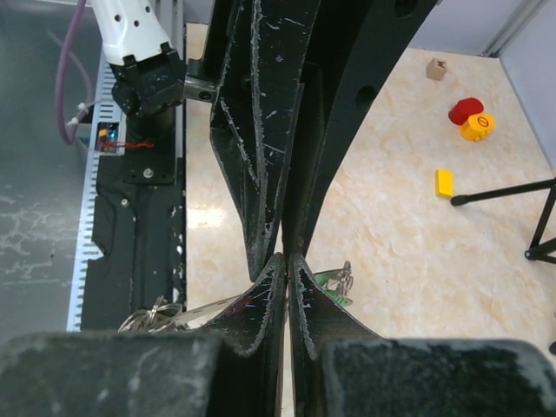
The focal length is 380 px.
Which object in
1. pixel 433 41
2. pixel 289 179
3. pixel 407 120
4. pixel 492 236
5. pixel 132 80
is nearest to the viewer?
pixel 289 179

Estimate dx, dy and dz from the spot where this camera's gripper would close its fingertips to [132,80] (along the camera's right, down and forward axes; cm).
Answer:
(-17.0, -16.8, 29.0)

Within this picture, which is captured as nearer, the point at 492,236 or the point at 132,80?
the point at 132,80

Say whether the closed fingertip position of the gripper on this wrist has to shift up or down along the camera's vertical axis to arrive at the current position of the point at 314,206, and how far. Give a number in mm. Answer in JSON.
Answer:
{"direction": "up", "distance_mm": 22}

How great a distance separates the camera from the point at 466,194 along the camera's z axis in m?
0.65

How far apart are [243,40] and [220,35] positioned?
0.02 meters

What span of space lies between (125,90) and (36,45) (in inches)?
10.86

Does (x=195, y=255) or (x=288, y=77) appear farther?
(x=195, y=255)

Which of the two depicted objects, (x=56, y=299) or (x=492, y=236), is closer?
(x=56, y=299)

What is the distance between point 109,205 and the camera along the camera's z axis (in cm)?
51.2

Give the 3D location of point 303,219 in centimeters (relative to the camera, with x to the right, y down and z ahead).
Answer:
(1.0, 0.4, 14.3)

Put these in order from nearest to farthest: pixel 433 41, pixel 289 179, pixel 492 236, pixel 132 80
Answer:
pixel 289 179 → pixel 132 80 → pixel 492 236 → pixel 433 41

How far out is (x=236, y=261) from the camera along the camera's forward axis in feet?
1.70

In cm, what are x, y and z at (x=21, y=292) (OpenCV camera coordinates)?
(-29.7, 9.7, 44.7)

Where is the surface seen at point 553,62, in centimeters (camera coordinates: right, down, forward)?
(57.4, -30.3, 74.6)

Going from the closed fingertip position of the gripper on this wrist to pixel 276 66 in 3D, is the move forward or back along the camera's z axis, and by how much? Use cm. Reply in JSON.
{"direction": "back", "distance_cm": 2.6}

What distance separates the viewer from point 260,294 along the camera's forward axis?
0.330 ft

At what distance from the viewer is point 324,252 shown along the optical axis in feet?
1.80

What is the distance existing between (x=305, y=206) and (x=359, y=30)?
0.205 ft

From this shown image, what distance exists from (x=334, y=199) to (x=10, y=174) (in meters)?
0.45

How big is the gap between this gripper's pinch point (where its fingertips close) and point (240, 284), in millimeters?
368

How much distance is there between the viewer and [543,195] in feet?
2.25

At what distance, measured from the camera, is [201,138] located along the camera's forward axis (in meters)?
0.59

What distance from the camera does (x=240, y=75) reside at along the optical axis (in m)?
0.15

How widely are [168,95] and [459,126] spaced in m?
0.55

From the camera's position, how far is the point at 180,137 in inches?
23.15

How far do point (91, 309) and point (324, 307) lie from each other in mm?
439
